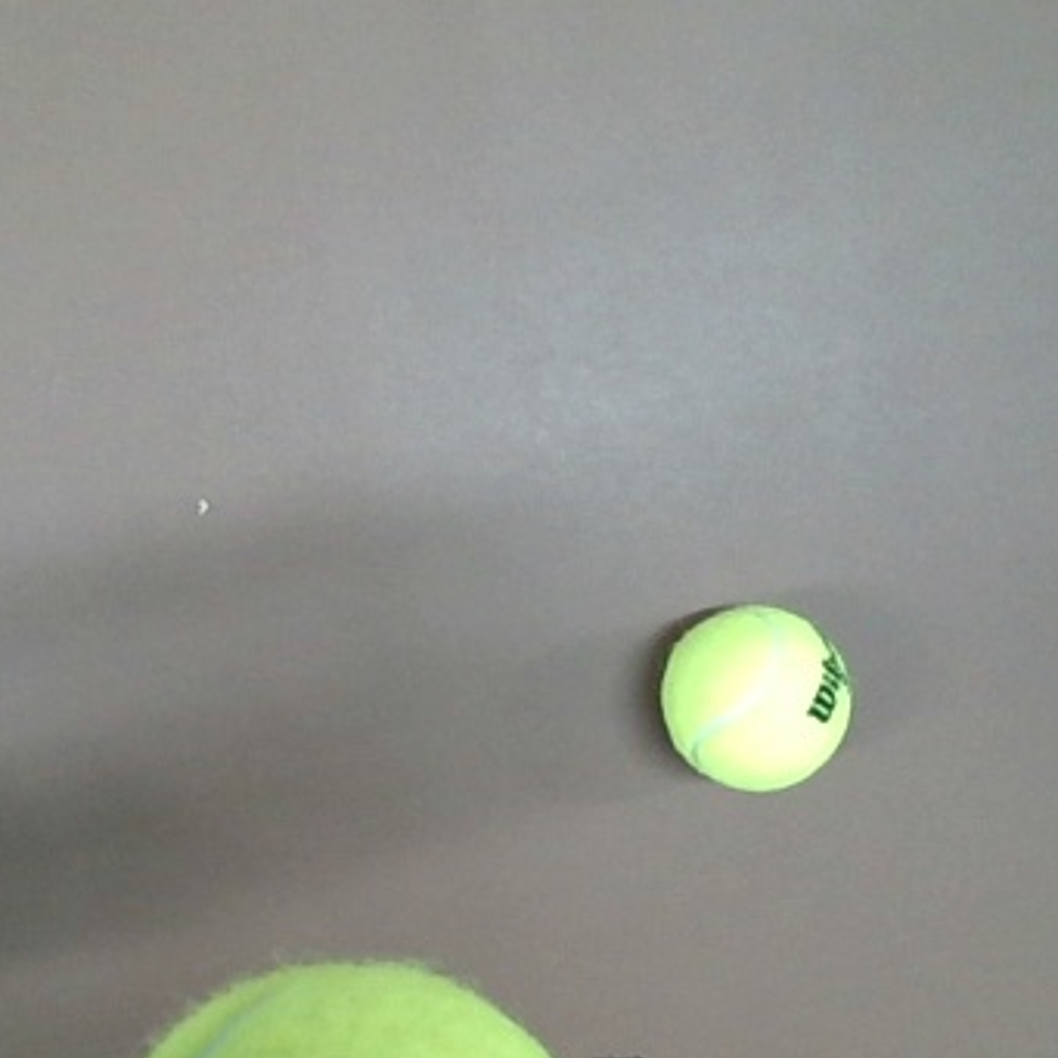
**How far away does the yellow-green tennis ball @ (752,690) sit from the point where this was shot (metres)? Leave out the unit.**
0.418

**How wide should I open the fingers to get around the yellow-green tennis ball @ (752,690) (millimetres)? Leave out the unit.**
66

